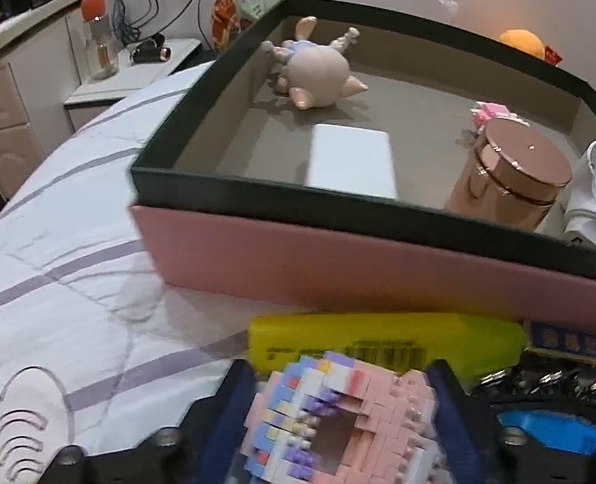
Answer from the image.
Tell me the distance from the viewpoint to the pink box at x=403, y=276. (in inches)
4.5

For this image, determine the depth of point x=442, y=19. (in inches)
30.8

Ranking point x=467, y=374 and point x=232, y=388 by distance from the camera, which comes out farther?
point x=467, y=374

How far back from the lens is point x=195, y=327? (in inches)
5.1

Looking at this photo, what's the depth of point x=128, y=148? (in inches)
7.7

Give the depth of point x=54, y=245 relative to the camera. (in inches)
5.8

